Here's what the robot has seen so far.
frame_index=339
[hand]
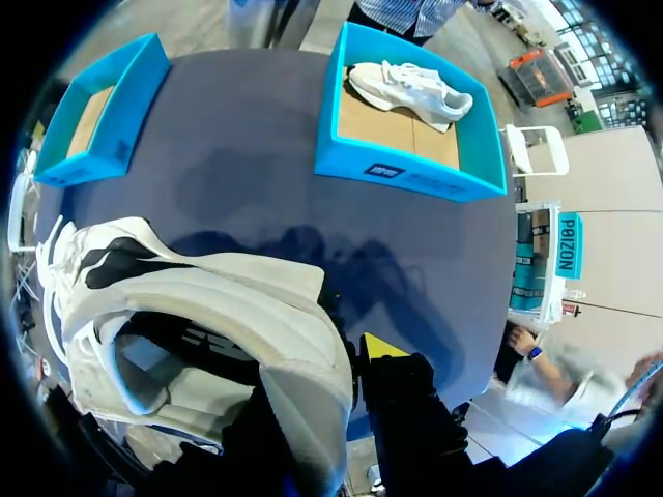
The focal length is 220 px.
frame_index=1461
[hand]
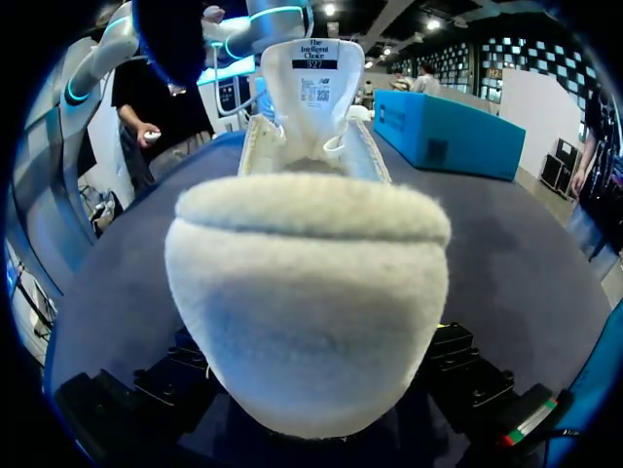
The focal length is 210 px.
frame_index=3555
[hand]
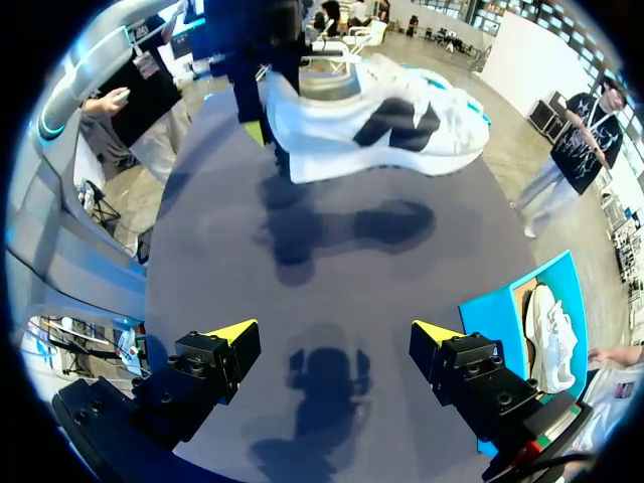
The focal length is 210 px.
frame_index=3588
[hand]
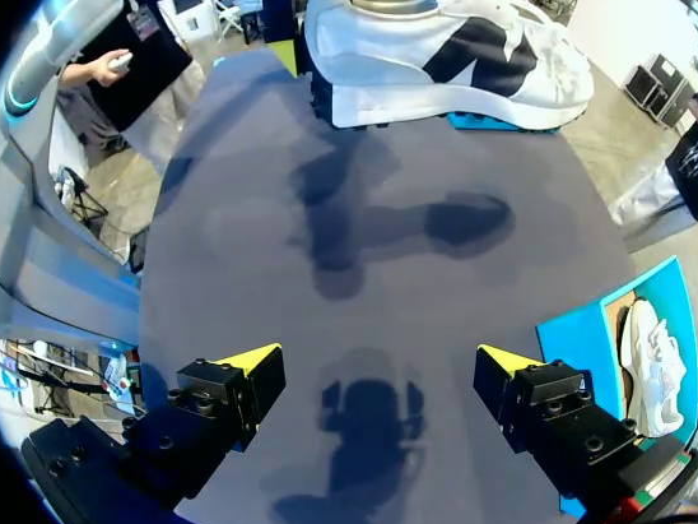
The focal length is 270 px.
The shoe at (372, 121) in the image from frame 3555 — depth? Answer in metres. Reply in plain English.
Approximately 0.170 metres.
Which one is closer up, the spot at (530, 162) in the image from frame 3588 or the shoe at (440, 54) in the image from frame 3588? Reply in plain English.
The shoe at (440, 54) in the image from frame 3588.
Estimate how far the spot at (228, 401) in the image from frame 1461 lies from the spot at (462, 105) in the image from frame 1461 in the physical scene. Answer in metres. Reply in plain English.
My estimate is 0.476 metres.
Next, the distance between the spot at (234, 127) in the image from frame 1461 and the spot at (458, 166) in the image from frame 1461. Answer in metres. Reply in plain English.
About 4.554 metres apart.
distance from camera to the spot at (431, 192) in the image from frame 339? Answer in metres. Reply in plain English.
The camera is 0.423 metres from the spot at (431, 192) in the image from frame 339.
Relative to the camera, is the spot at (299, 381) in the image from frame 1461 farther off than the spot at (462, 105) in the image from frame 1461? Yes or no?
No
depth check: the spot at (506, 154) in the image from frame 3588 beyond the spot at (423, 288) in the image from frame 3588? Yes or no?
Yes
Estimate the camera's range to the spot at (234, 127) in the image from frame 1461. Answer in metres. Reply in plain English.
It's roughly 3.602 metres from the lens.
